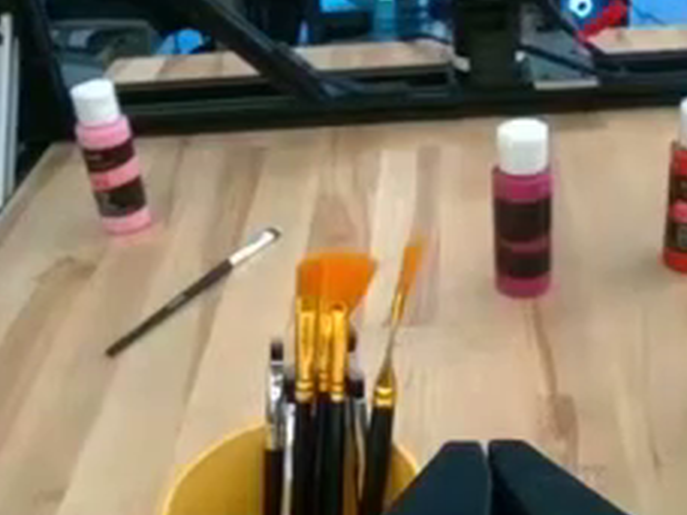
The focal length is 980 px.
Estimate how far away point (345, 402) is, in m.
0.315
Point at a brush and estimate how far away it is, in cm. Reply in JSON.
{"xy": [378, 447], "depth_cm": 31.6}
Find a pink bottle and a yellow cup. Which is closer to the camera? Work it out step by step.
Pink bottle: at (103, 137), depth ≈ 62.1 cm
Yellow cup: at (212, 507), depth ≈ 32.1 cm
Comparison: 32.1 < 62.1
Closer to the camera: yellow cup
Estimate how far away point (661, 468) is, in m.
0.445
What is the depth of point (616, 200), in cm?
65.0
